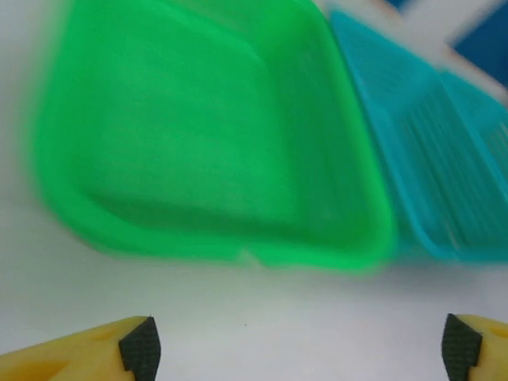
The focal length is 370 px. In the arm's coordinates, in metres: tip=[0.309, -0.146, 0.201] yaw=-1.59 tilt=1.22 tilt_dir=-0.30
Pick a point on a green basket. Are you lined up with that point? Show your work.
Green basket: pixel (200, 133)
Going straight down, the gripper lands: below the picture
Error right in the picture: about 0.007 m
Error up in the picture: about 0.242 m
Picture right, in the arm's axes = (cos(yaw), sin(yaw)) = (cos(-1.59), sin(-1.59)) = (-0.019, -1.000)
Picture up, in the arm's axes = (-sin(yaw), cos(yaw)) = (1.000, -0.019)
Move = error right * picture right + error up * picture up = 0.007 * (-0.019, -1.000) + 0.242 * (1.000, -0.019) = (0.242, -0.012) m
New position = tip + move = (0.309, -0.146) + (0.242, -0.012) = (0.551, -0.158) m
Distance to move = sqrt(0.242^2 + (-0.012)^2) = 0.242 m
Lined up (within 0.02 m)? 0.242 >= 0.02, so no
